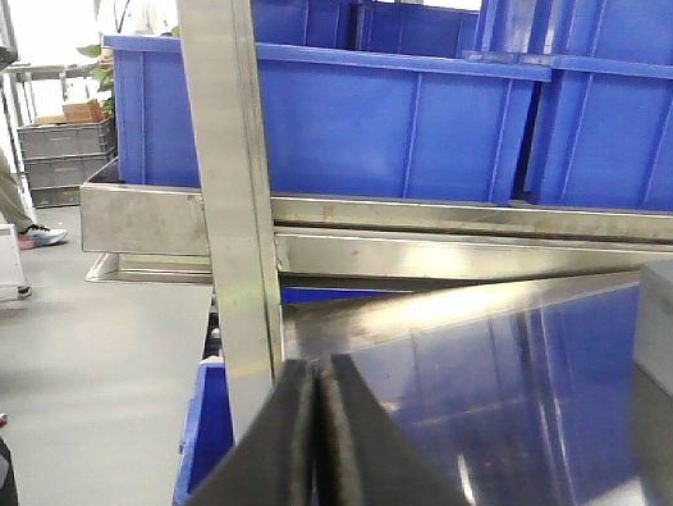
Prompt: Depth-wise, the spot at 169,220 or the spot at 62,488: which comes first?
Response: The spot at 169,220.

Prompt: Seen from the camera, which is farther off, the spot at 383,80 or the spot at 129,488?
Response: The spot at 129,488.

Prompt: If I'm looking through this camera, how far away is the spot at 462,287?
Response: 647mm.

